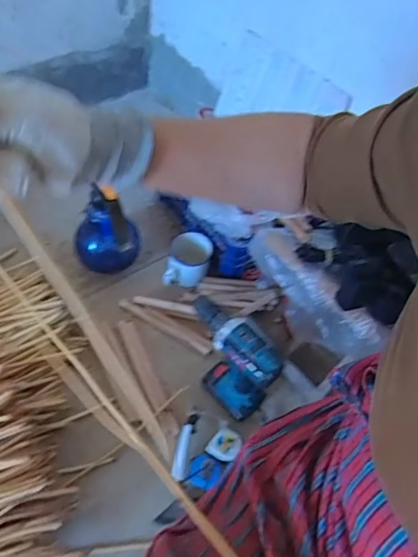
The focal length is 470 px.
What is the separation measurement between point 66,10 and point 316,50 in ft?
2.155

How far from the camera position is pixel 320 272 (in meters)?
0.743

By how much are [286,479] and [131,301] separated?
628mm

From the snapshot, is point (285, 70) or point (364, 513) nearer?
point (364, 513)

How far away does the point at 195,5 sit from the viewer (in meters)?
1.155

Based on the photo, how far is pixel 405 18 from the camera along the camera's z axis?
2.469ft

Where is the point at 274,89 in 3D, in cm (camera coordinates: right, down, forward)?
(14.1, -41.8, 102.6)

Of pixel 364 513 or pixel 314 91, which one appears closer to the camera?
pixel 364 513

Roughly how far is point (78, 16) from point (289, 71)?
59.0 cm

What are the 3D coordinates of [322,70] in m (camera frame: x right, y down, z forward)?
(0.220, -0.411, 0.919)

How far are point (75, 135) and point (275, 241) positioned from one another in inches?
19.96

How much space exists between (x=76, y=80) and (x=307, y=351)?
97.1 centimetres

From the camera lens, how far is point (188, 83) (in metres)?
1.298

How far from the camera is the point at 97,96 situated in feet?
4.417

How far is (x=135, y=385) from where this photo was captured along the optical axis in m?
0.901

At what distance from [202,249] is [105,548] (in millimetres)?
583

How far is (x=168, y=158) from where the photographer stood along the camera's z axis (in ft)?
1.212

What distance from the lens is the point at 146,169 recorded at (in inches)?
14.23

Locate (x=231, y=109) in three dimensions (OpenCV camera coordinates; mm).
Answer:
(50, -407, 1113)

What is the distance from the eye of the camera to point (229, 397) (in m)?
0.883
